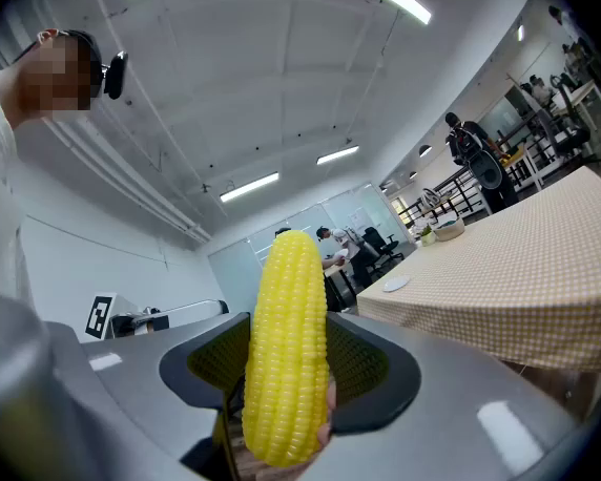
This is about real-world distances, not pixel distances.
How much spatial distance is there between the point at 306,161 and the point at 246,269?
3229mm

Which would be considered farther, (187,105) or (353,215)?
(353,215)

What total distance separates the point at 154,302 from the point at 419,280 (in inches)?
99.83

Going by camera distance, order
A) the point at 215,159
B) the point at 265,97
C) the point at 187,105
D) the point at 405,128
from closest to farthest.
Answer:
the point at 187,105 < the point at 265,97 < the point at 215,159 < the point at 405,128

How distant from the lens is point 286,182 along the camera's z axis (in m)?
4.201

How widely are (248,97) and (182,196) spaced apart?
6.949 ft

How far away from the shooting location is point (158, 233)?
2147 millimetres

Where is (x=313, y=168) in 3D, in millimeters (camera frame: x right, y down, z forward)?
(411, -2135, 4453)

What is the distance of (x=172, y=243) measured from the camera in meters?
2.503

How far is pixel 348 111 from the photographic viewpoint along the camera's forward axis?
321.4 centimetres

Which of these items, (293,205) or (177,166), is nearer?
(177,166)

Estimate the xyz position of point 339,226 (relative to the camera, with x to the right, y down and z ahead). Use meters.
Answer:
(1.042, -0.369, 4.133)

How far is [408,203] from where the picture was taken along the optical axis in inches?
239.38

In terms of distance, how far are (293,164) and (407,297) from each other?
410.2cm

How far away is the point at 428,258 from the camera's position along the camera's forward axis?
0.797 meters

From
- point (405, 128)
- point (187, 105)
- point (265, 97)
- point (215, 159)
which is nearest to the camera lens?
point (187, 105)

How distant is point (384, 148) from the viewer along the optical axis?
387.4 cm

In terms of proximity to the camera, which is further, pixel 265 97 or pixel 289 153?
pixel 289 153

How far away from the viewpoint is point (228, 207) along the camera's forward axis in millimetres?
3758

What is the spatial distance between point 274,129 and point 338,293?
352.7 centimetres

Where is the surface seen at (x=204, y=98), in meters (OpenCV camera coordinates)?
(-1.333, -2.024, 1.528)

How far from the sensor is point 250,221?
3.790m

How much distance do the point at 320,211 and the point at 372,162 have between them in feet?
8.034
